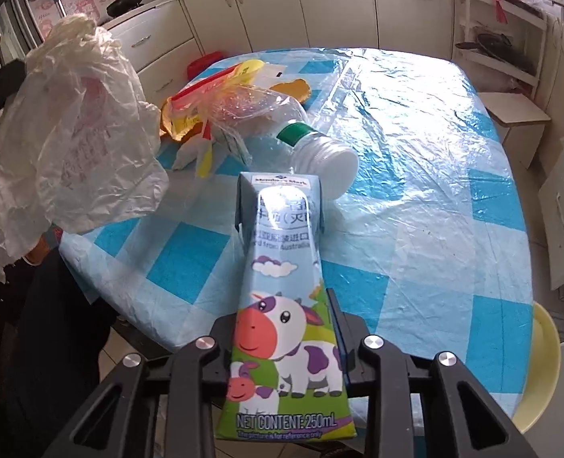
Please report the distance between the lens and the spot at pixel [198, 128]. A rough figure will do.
25 cm

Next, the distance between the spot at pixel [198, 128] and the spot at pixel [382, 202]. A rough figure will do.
21 cm

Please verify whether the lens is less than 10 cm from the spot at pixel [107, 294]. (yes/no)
no

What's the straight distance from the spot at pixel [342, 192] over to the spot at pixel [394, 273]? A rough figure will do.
6 cm

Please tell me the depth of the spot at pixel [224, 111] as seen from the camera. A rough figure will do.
18 cm

